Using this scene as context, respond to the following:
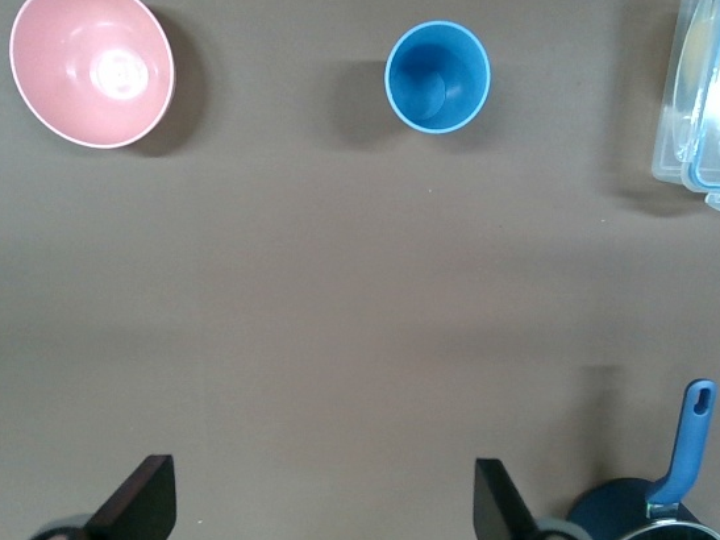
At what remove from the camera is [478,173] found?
0.53 meters

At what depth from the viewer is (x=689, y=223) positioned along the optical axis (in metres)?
0.55

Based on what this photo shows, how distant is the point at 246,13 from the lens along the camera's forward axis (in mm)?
483

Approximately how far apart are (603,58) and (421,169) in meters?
0.21

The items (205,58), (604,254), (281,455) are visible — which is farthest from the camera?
(281,455)

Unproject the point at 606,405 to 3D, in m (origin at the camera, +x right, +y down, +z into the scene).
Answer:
(0.292, 0.160, 0.594)

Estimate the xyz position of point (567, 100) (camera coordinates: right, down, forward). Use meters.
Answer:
(0.210, -0.170, 0.513)

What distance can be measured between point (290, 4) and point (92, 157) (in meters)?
0.24

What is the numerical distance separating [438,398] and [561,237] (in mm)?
225

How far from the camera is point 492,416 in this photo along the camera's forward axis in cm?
59.2

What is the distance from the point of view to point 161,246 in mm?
530

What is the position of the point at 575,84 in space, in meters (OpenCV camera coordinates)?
(0.216, -0.185, 0.510)

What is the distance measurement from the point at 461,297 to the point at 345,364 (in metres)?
0.15

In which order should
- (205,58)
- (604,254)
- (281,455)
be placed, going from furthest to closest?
(281,455) > (604,254) > (205,58)

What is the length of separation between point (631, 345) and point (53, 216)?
0.64m

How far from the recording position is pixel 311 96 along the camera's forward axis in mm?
503

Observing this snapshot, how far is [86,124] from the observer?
0.47 m

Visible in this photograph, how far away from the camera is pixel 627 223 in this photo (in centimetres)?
54.5

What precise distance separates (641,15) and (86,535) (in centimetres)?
59.8

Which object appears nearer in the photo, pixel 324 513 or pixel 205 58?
pixel 205 58

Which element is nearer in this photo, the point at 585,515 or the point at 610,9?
the point at 610,9

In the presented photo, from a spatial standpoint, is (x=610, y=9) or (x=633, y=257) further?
(x=633, y=257)

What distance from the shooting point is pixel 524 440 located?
1.971 ft
